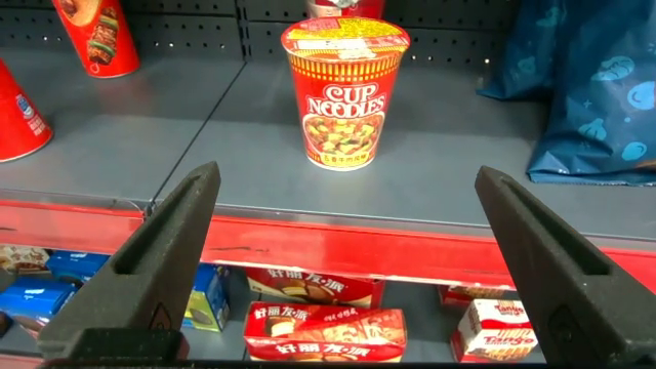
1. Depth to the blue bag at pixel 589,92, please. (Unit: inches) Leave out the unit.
10.7
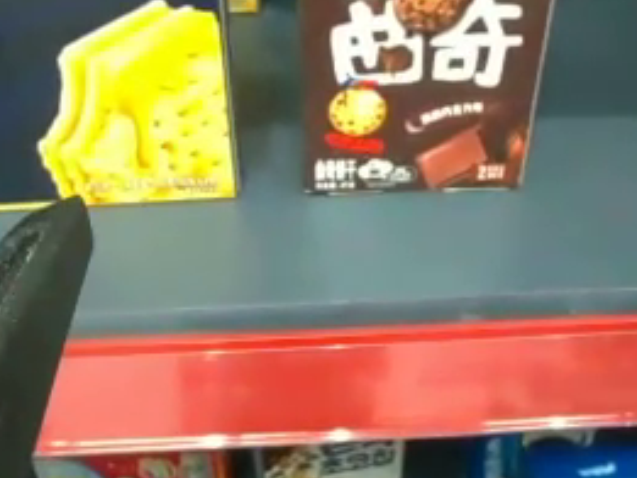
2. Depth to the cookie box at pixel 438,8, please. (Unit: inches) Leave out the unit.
11.1
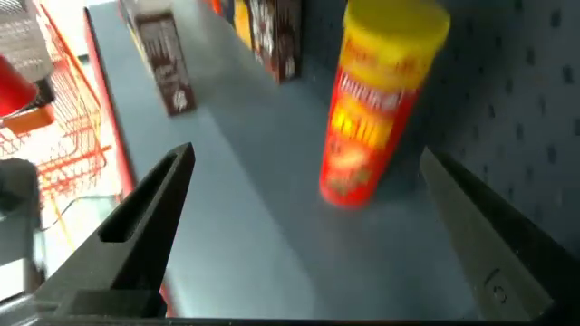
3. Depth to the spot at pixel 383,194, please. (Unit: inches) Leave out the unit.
14.6
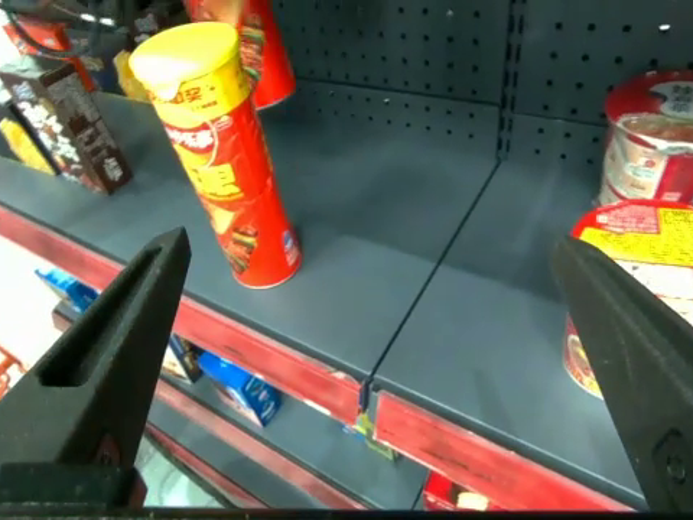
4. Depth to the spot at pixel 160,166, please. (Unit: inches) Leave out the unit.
23.5
